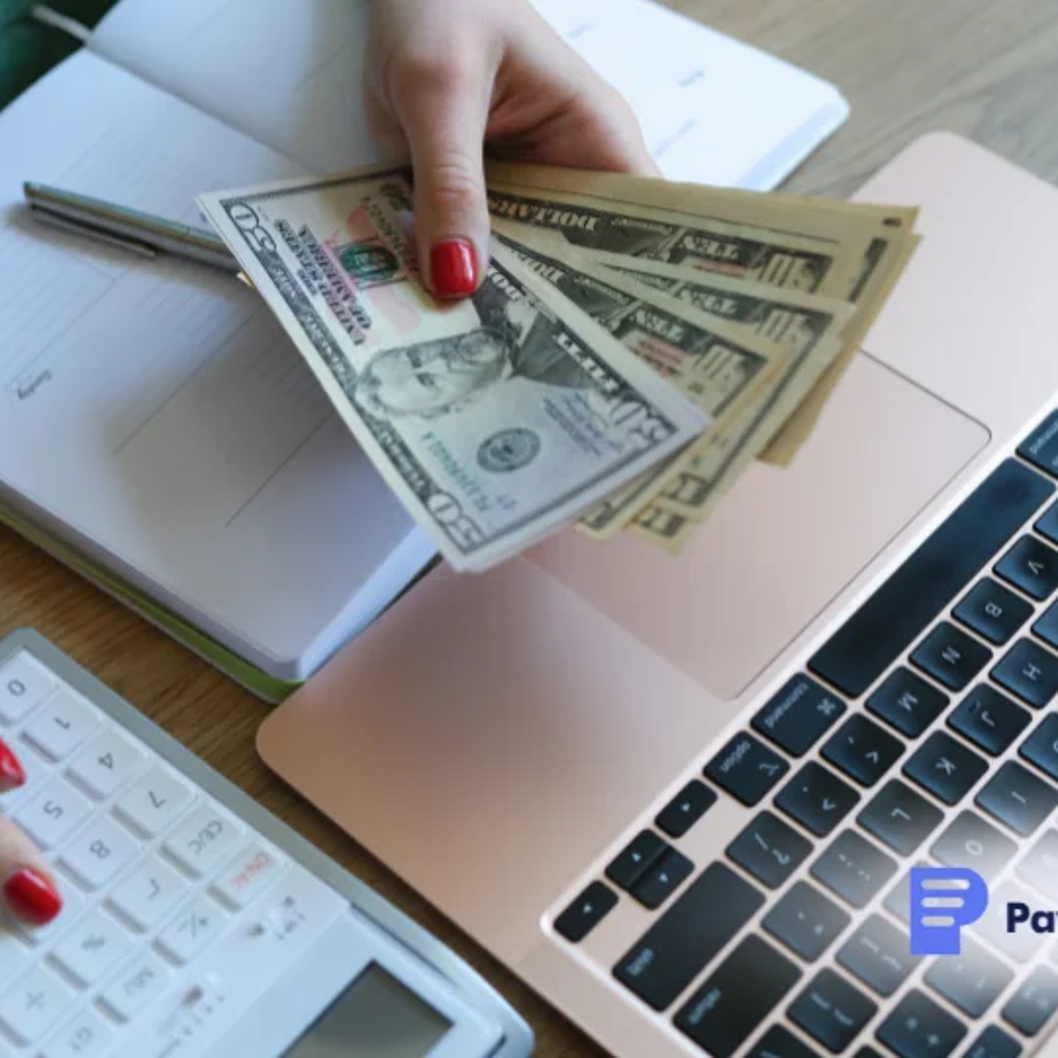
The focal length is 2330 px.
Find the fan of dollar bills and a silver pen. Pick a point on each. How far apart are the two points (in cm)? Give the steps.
Fan of dollar bills: pixel (569, 339), depth ≈ 69.7 cm
Silver pen: pixel (128, 228), depth ≈ 74.9 cm
Gap in the image plane ≈ 14.5 cm
Depth gap = 74.9 - 69.7 = 5.2 cm
Straight-line distance = √(gap in the image plane² + depth gap²) = √(14.5² + 5.2²) = 15.4 cm
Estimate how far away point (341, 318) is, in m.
0.70
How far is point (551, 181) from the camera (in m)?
0.74
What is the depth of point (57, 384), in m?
0.72
